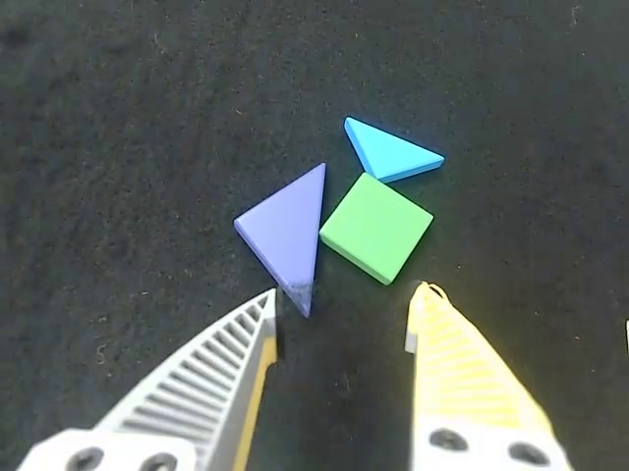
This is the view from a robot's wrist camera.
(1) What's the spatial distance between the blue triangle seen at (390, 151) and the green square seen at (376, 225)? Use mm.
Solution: 36 mm
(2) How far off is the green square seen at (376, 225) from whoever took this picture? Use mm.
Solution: 180 mm
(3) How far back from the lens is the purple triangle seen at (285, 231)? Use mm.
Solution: 176 mm
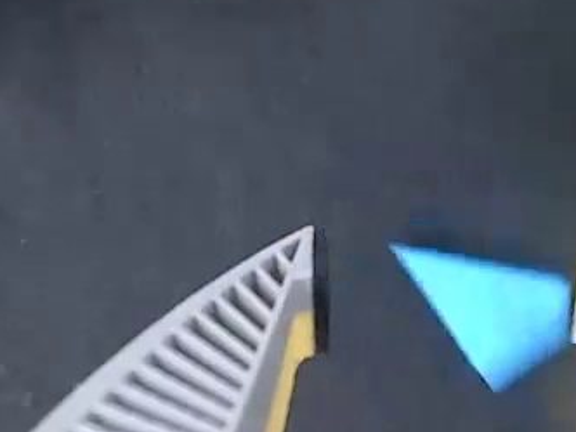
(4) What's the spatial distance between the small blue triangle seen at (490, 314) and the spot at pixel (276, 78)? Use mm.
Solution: 73 mm
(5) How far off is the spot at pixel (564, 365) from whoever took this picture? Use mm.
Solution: 171 mm
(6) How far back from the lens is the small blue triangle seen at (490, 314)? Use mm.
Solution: 175 mm
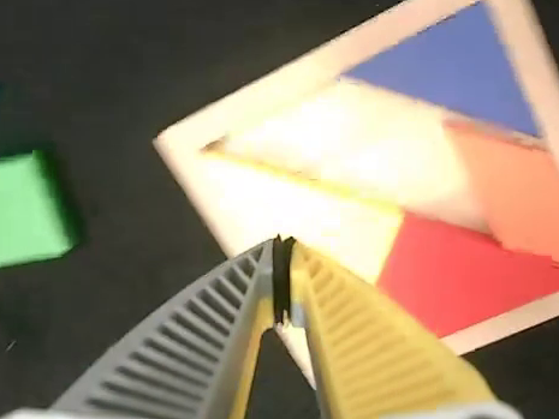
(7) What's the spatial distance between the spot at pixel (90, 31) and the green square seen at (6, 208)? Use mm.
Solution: 65 mm
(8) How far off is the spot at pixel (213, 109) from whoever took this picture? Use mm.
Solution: 171 mm
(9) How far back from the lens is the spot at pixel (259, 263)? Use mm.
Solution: 122 mm
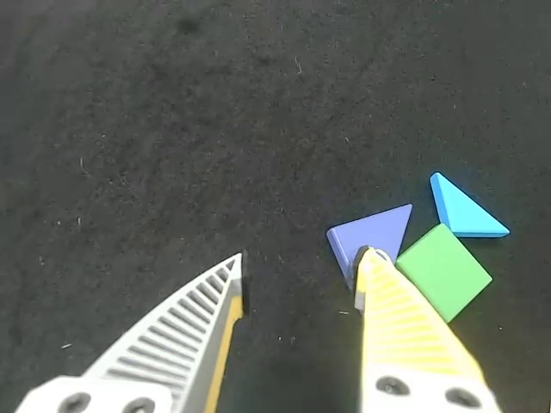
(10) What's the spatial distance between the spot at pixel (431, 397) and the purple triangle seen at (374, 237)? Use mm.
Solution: 115 mm
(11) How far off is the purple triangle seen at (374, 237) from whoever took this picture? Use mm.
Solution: 184 mm
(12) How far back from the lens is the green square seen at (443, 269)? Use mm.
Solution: 184 mm
